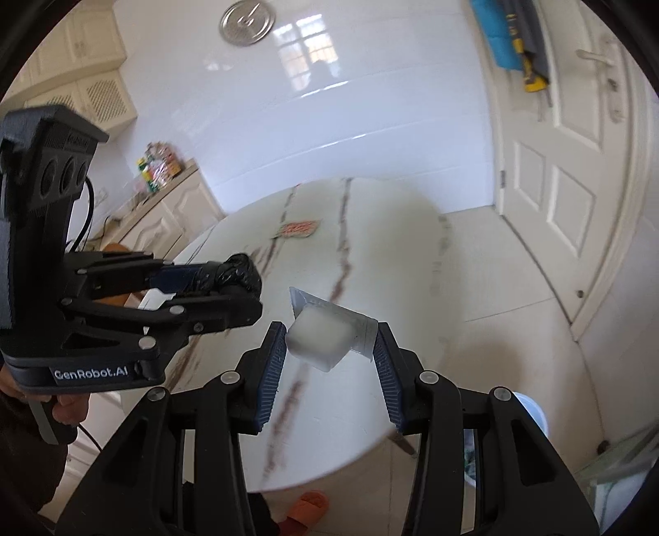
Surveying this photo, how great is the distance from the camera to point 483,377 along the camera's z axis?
2.314 ft

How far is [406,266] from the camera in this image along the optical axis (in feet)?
0.836

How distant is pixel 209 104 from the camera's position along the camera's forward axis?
3.566ft

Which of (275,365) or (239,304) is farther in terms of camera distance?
(239,304)

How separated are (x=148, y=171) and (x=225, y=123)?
54.3cm

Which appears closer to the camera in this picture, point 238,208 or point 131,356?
point 131,356

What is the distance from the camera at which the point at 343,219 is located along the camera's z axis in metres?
0.366

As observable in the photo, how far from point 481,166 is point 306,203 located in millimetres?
1269

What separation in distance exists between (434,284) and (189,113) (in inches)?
60.98

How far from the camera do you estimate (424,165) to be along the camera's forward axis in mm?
1245

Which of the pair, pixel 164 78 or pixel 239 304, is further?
pixel 164 78

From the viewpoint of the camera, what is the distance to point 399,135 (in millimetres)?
1152

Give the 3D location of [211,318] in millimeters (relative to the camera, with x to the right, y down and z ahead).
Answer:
(-56, 25, 115)

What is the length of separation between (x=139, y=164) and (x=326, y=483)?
181.0cm

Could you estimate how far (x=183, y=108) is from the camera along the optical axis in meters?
1.090

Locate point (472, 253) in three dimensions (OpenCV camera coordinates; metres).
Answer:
(0.732, -0.070, 1.129)

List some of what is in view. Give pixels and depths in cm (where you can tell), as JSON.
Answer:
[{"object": "table", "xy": [350, 412], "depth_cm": 15.9}, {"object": "pale blue bin", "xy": [531, 412]}, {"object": "clear plastic cup", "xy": [319, 338]}, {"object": "orange slipper", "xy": [307, 507]}]

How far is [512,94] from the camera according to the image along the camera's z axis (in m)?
0.678
